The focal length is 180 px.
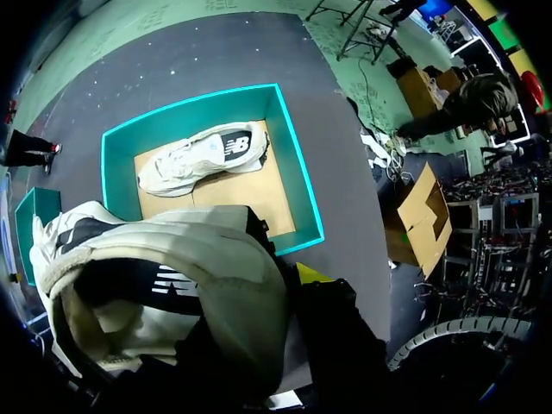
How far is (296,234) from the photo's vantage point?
379 mm

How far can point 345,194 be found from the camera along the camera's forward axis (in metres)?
0.470

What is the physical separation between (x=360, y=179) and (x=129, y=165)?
0.610 meters

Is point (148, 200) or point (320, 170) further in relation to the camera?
point (320, 170)

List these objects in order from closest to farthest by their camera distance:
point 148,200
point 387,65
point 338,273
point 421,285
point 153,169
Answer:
point 153,169
point 148,200
point 338,273
point 421,285
point 387,65

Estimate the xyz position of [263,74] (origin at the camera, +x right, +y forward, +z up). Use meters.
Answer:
(-0.049, 0.449, 0.364)

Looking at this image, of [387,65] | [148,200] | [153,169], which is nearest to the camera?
[153,169]

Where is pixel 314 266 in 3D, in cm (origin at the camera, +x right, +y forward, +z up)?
(8.7, 43.5, -17.4)

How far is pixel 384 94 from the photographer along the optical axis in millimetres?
1614

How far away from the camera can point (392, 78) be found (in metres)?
1.704

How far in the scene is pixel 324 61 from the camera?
4.675 feet

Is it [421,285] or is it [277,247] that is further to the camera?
[421,285]

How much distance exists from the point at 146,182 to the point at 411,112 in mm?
2629

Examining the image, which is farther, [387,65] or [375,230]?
[387,65]

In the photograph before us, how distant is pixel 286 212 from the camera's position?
0.423 m

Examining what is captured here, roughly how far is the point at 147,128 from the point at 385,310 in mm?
868

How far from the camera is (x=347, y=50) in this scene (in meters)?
1.358

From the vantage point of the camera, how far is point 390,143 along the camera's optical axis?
1481 mm

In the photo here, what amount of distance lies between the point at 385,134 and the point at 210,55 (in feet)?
5.422

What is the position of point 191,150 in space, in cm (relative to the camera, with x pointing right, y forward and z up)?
(-17.3, 31.8, 9.3)

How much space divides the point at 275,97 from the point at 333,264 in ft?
1.377

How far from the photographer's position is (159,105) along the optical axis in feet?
1.216

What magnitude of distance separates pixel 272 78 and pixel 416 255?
52.87 inches
